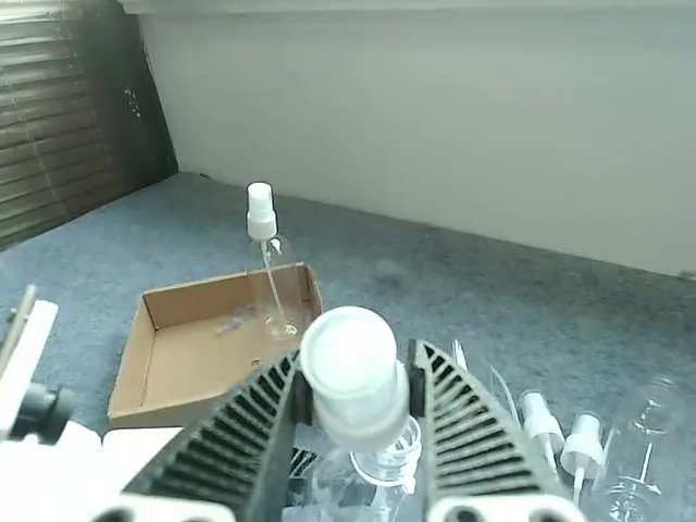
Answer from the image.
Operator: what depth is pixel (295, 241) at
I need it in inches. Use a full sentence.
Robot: From the lens, pixel (295, 241) is about 23.0 inches away.
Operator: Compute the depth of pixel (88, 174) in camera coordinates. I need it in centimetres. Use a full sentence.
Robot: Relative to the camera, pixel (88, 174) sits at a depth of 69.5 centimetres.
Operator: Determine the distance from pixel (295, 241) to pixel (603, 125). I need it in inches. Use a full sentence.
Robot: A straight line from pixel (295, 241) to pixel (603, 125) would be 13.5 inches long.
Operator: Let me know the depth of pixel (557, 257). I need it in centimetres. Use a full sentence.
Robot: The camera sees pixel (557, 257) at a depth of 51.0 centimetres.
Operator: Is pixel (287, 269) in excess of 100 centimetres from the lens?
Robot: No
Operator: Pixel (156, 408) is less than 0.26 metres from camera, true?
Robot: No
